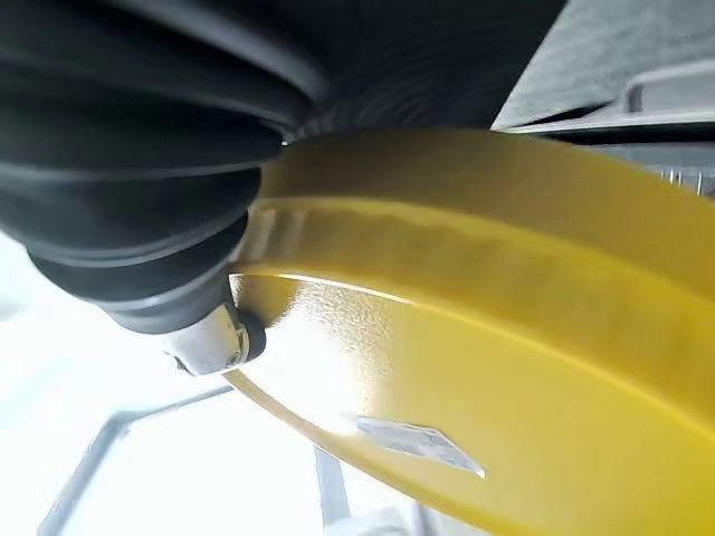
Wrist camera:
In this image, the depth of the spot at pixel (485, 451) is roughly 136 millimetres.
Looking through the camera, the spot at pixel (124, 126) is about 42 millimetres away.
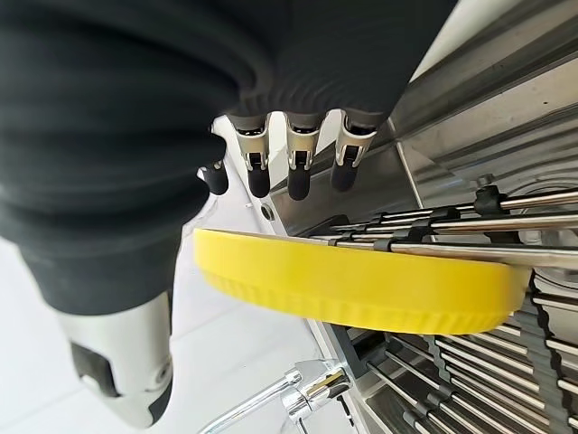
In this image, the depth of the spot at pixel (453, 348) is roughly 279 millimetres.
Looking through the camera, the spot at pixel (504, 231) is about 171 millimetres away.
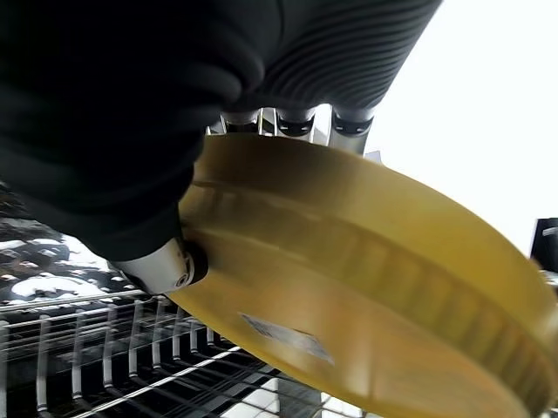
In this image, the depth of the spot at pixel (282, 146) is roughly 87 millimetres.
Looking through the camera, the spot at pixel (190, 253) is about 98 millimetres away.
